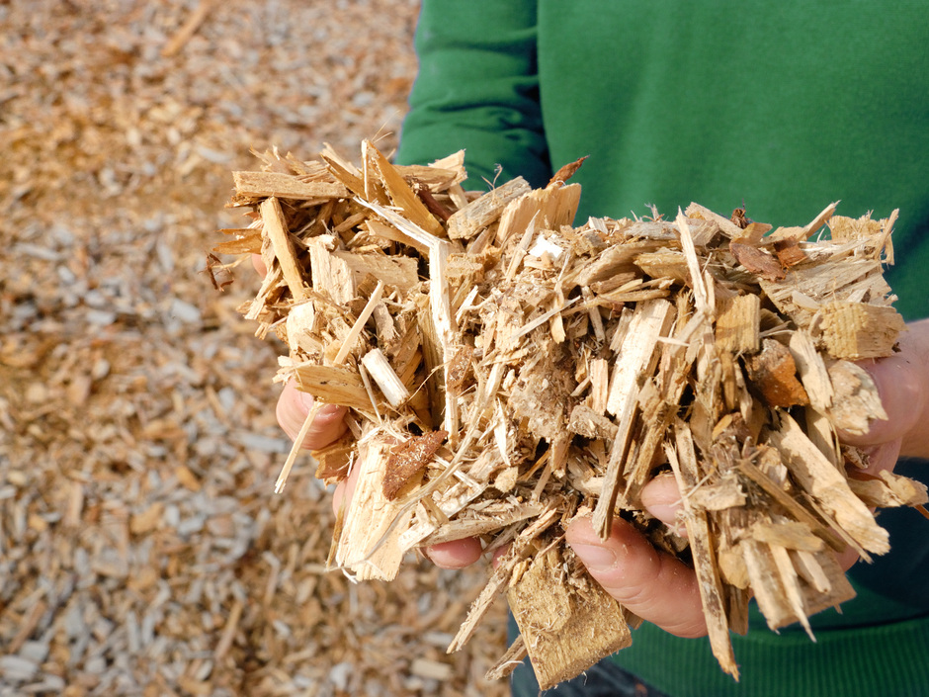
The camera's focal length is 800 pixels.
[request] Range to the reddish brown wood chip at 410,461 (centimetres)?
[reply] approx. 29.0 centimetres
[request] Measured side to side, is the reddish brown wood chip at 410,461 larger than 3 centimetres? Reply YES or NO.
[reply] NO
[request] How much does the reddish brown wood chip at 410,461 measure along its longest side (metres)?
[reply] approx. 0.030 metres
